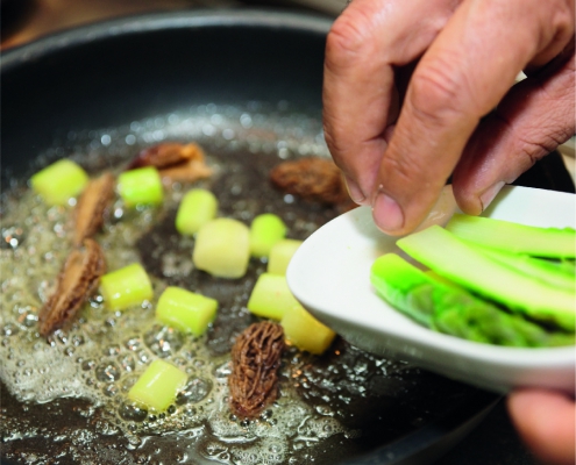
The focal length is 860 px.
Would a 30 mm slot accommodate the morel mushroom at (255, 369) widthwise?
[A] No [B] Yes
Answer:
B
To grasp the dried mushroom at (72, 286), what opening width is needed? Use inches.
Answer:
0.5 in
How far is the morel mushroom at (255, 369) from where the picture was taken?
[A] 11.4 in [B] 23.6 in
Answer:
A
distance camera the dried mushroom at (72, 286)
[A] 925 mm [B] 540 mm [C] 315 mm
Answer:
C
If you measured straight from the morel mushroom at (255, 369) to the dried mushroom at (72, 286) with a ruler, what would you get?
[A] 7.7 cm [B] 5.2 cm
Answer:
A
